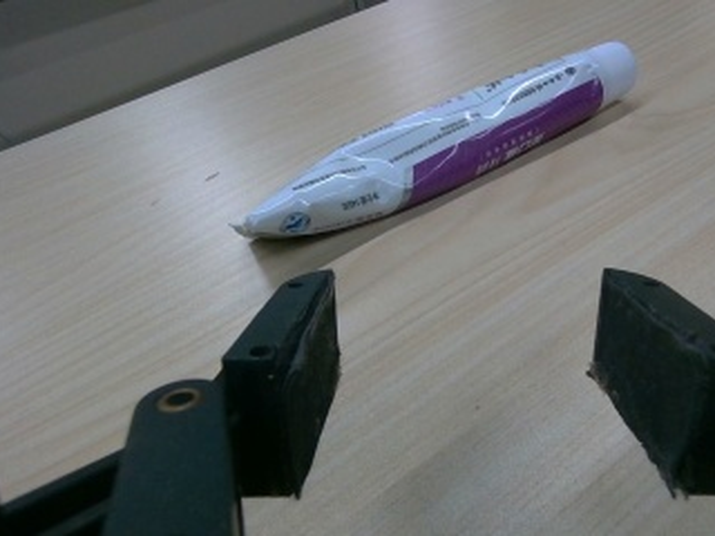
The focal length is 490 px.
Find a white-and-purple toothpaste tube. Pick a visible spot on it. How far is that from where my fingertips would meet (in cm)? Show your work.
Where the fingertips would meet: pixel (470, 300), depth ≈ 11.4 cm
White-and-purple toothpaste tube: pixel (447, 135), depth ≈ 20.5 cm
Ahead = object depth − fingertip depth = 20.5 − 11.4 = 9.1 cm
Right of the fingertips ≈ -0.2 cm
Down from the fingertips ≈ -6.4 cm
Distance = √(ahead² + right² + down²) = √(9.1² + (-0.2)² + (-6.4)²) = 11.1 cm
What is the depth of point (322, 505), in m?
0.124
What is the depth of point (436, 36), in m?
0.367
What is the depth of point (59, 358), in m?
0.181
